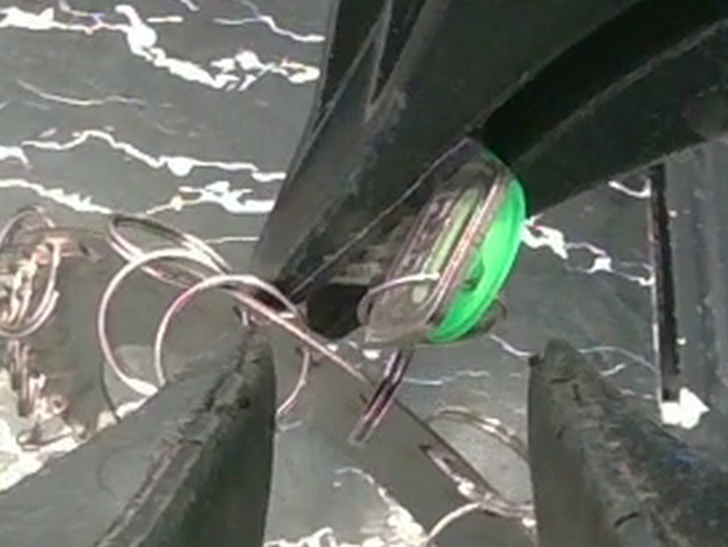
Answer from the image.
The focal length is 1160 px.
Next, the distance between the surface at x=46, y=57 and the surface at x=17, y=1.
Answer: Approximately 1.1 in.
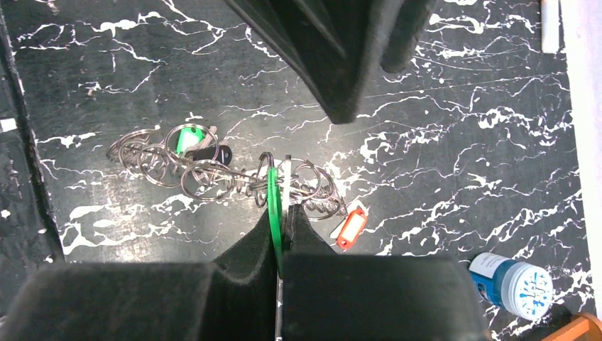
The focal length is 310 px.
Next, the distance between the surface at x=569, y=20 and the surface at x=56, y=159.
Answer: Approximately 27.8 in.
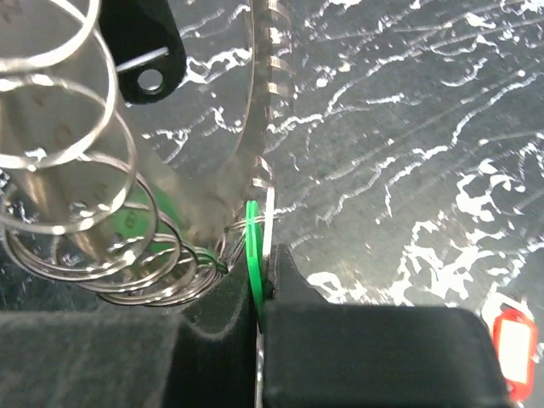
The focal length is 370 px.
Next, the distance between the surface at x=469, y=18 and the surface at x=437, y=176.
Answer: Approximately 5.4 in.
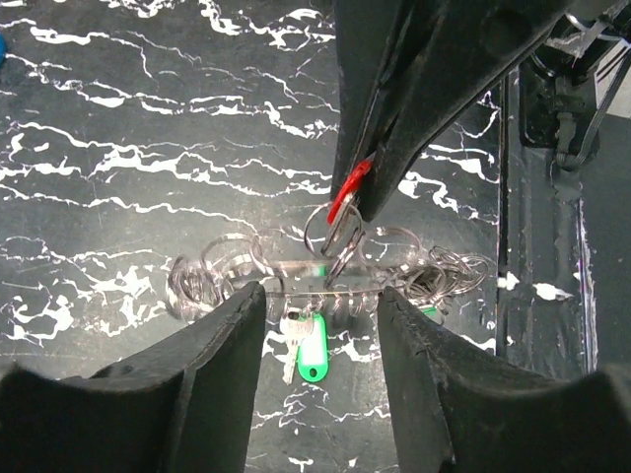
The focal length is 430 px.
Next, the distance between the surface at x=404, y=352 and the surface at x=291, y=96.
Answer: Approximately 12.6 in.
